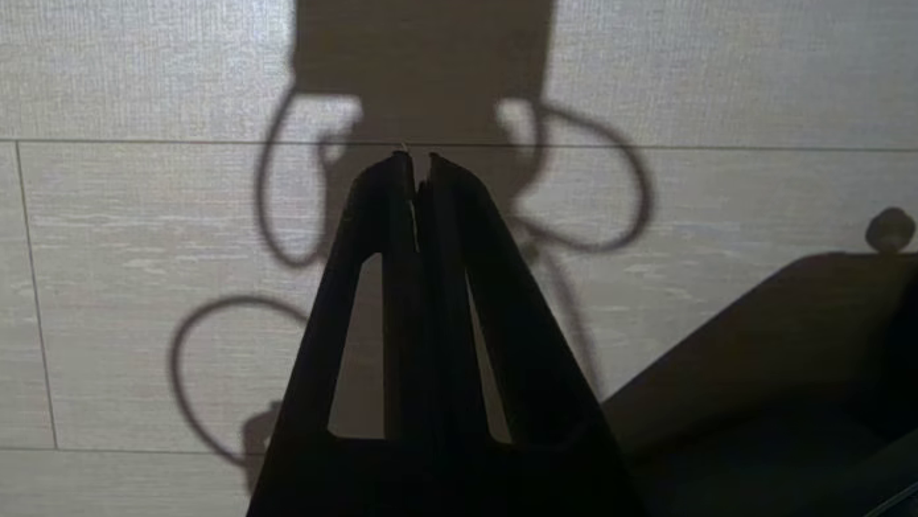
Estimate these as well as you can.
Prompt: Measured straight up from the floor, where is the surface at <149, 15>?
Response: 0.0 cm

